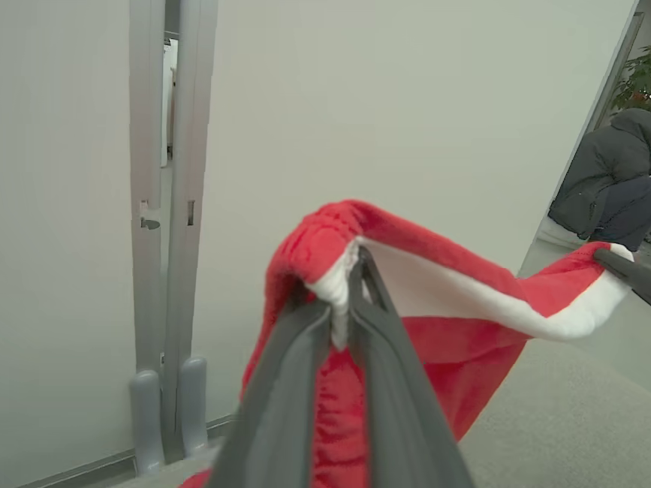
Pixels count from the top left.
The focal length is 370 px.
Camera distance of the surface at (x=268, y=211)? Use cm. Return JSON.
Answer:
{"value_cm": 51.5}
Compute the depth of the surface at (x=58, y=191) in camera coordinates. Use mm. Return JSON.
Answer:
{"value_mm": 376}
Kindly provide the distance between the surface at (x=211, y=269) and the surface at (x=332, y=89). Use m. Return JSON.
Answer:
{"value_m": 0.296}
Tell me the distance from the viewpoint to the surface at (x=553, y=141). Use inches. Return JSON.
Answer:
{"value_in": 32.0}
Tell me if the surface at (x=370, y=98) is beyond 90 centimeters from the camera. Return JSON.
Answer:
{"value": false}
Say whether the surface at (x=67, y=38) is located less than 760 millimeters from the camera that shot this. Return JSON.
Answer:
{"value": true}
